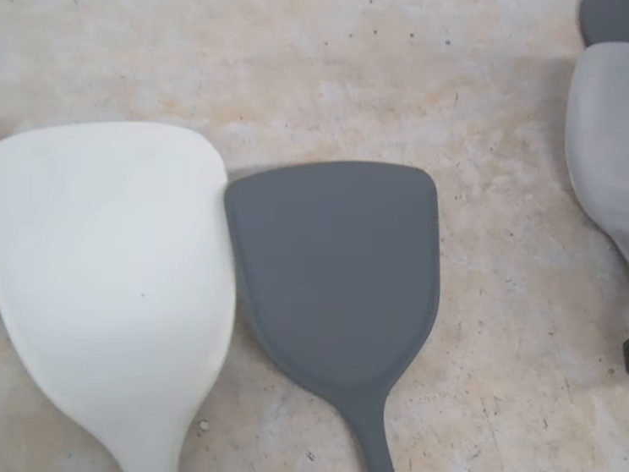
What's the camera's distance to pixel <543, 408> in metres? 0.253 metres
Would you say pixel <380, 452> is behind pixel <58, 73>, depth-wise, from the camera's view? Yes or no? no
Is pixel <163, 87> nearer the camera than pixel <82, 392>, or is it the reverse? pixel <82, 392>
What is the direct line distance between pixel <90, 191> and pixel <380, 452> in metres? 0.144 metres
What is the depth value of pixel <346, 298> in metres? 0.232 metres
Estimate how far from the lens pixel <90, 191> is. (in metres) 0.214 metres
